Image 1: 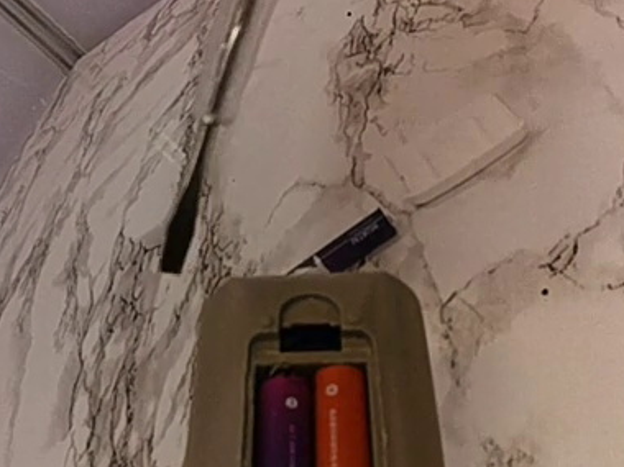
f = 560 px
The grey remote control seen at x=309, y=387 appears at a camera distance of 102 mm.
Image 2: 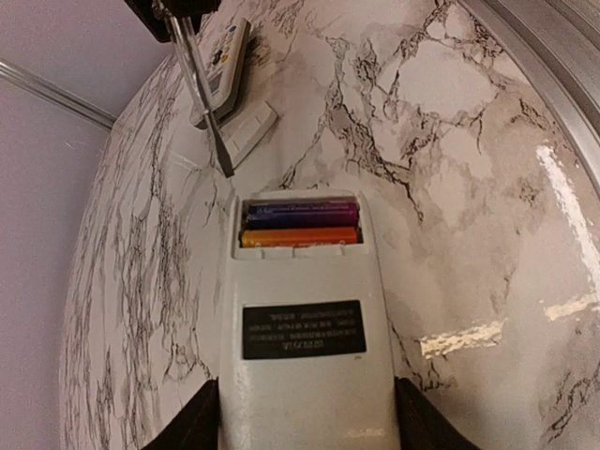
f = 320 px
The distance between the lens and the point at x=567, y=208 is 80 mm.
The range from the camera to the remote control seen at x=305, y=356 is 88 mm.
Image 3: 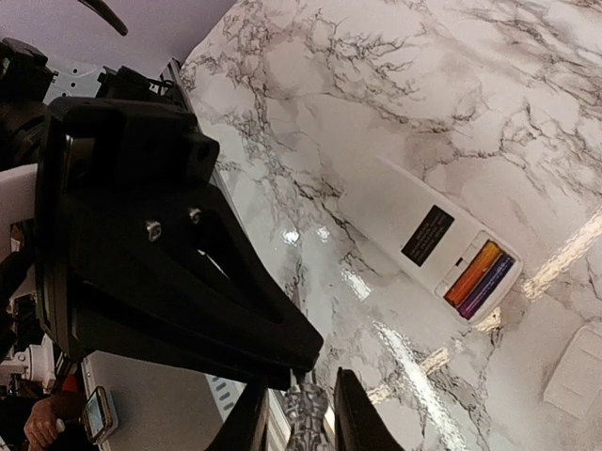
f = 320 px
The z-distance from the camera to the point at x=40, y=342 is 699 mm.
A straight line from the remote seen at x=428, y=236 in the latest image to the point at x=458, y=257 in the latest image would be 24 mm long.
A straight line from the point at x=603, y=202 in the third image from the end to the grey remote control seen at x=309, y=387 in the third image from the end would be 106 mm long.
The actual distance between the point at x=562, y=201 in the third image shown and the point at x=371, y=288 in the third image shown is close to 145 mm.
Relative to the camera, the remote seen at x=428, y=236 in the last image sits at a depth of 190 mm.
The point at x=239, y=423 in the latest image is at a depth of 65 mm.
